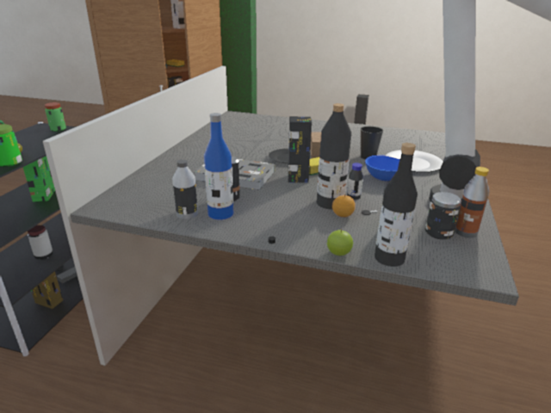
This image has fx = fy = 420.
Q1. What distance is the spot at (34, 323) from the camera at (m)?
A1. That's 1.70 m.

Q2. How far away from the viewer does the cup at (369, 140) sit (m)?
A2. Its depth is about 1.61 m.

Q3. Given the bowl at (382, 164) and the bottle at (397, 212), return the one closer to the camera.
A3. The bottle is closest.

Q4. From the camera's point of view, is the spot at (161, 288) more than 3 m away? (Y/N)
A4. N.

